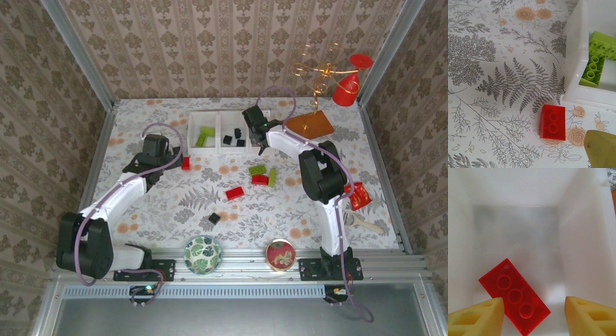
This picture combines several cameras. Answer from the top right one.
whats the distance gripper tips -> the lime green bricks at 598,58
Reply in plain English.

The distance separating the lime green bricks at 598,58 from the fingertips is 0.23 m.

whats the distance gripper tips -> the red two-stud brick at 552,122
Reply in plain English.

The distance separating the red two-stud brick at 552,122 from the fingertips is 0.12 m.

